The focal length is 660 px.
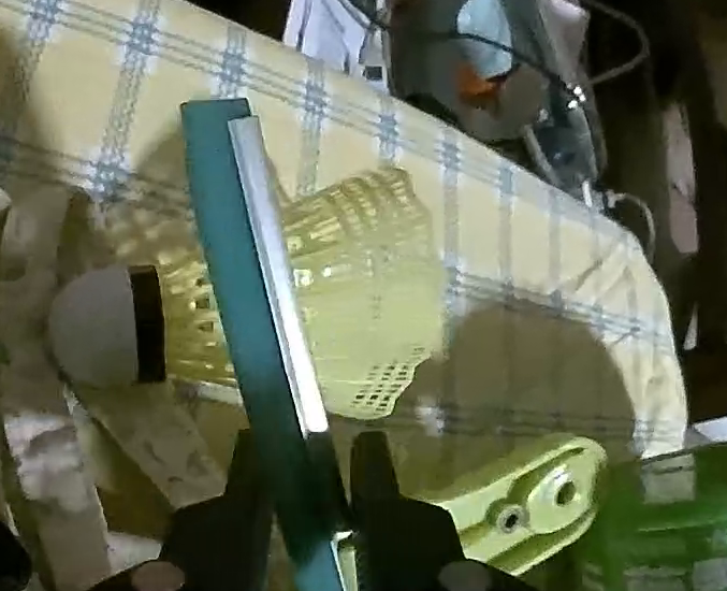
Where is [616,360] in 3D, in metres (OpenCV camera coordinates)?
(0.111, 0.028, 0.274)

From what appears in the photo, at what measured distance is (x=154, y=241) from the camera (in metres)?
0.16

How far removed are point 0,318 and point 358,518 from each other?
3.30 inches

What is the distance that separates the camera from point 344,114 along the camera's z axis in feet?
0.69

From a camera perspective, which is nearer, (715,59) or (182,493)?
(182,493)

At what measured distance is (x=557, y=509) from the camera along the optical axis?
0.560 feet

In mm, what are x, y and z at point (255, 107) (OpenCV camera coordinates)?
(-32, -56, 190)

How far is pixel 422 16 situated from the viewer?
19.66 inches

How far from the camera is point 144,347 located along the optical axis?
0.13 meters

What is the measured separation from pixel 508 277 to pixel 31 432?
17.4 centimetres

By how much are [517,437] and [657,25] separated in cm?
58.6

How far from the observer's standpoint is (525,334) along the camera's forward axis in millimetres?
240

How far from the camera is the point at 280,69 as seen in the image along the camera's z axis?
19.9 centimetres

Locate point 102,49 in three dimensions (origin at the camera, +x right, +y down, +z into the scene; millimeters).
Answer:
(-71, -68, 163)

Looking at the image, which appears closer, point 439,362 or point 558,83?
point 439,362

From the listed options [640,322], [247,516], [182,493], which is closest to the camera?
[247,516]

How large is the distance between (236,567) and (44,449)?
0.198 ft

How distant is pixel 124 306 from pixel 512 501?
4.26 inches

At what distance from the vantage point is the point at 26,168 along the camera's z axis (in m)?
0.14

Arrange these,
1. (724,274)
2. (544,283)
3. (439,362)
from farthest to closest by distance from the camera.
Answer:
1. (724,274)
2. (544,283)
3. (439,362)

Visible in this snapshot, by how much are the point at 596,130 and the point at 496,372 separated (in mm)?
346

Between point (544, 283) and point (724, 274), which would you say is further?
point (724, 274)

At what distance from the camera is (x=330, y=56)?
16.45 inches
